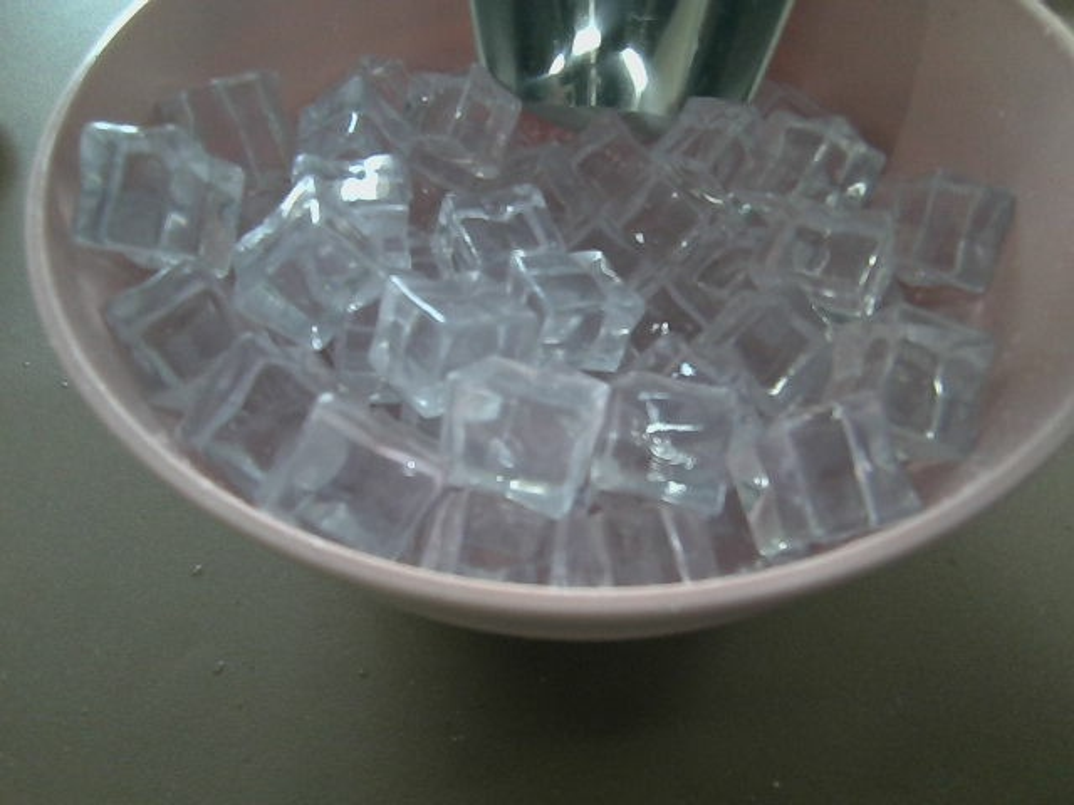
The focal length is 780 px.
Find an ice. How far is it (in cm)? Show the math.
Pixel: (539, 384)
Endpoints: (446, 405), (589, 454)
Span in pixels = sqrt((589 - 446)^2 + (454 - 405)^2) = 151 px
Real span: about 2.7 cm
Depth = focal length * real span / span in pixels = 780 * 2.7 / 151 = 13.9 cm
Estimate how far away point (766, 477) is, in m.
0.129
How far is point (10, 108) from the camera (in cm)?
30.5
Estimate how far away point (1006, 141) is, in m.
0.174
